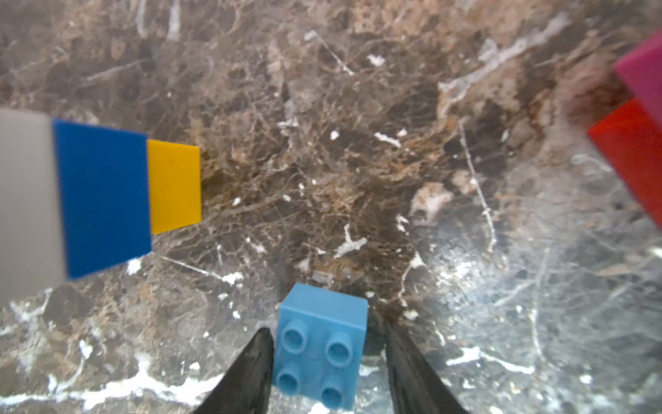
Q: what depth is the small square light blue brick seen at column 322, row 344 at
I need it in inches. A rough figure will do. Write numbers in words.
A: three inches
